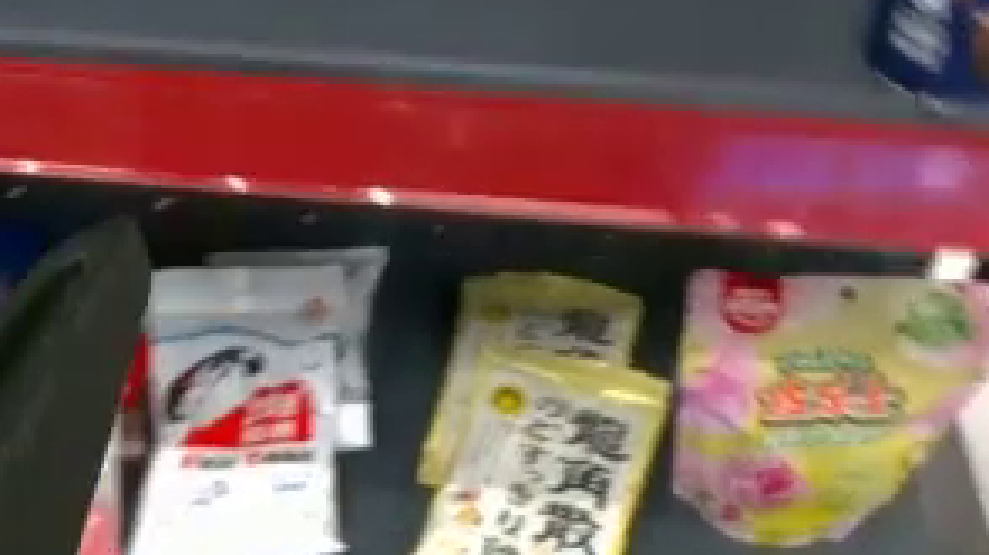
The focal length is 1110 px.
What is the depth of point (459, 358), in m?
0.795
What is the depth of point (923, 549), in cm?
72.6
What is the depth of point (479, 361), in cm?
79.0
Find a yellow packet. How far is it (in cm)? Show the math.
Position in the image: (563, 415)
Opposite edges: (455, 457), (633, 507)
Apparent size = sqrt((633 - 455)^2 + (507 - 457)^2) = 185 px
Physical size ≈ 12.0 cm
Distance = focal length * physical size / apparent size = 1110 * 12.0 / 185 = 72.0 cm
